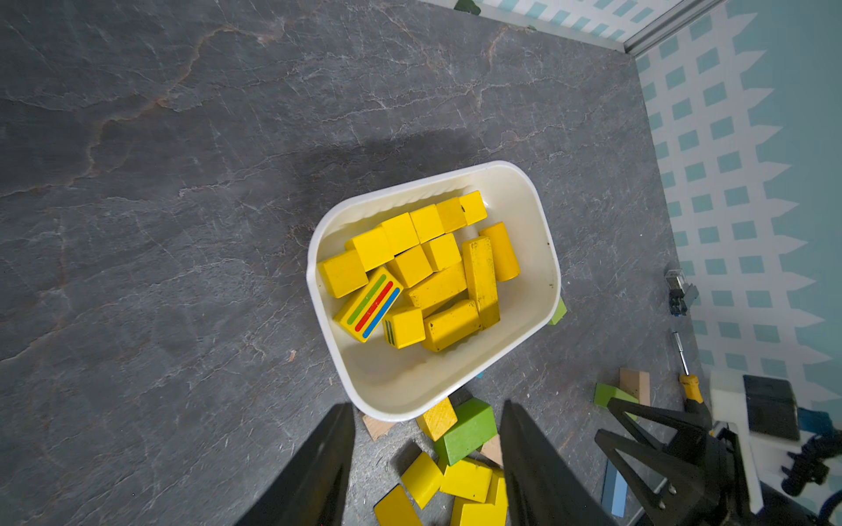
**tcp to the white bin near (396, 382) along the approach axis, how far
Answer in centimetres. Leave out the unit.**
12.7

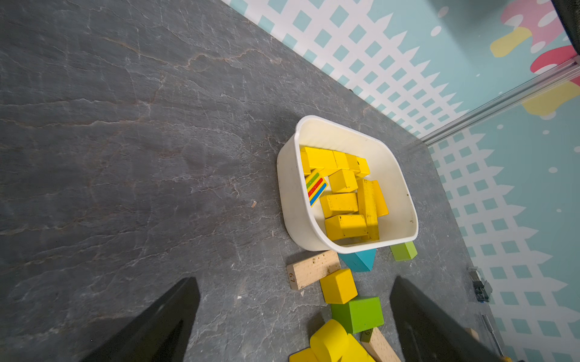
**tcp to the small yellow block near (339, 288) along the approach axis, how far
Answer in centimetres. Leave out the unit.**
9.0

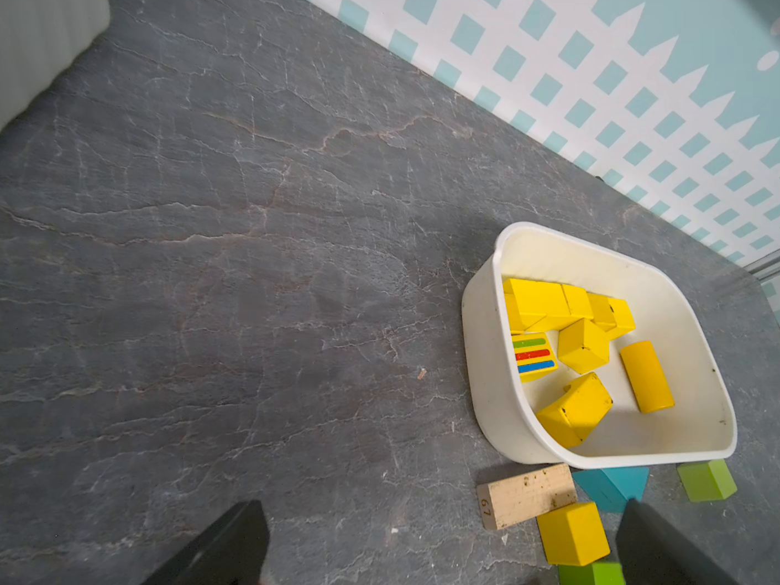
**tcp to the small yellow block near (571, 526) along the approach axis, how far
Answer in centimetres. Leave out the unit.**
8.8

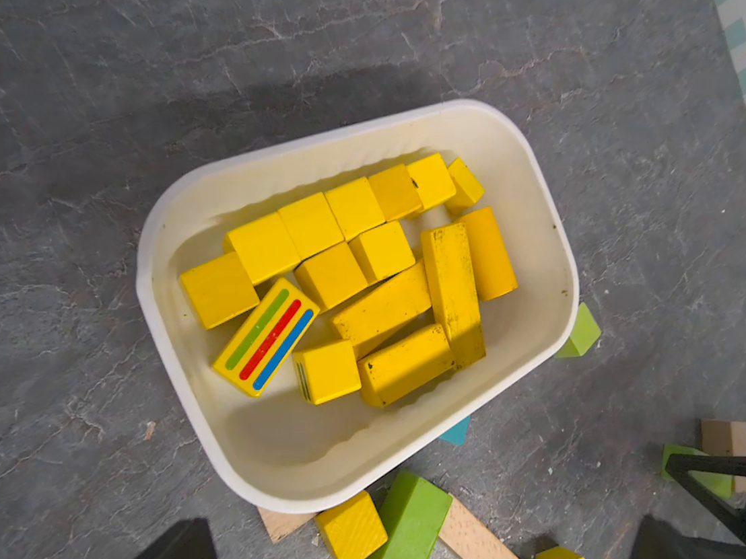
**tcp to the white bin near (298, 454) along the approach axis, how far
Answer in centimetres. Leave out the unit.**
13.3

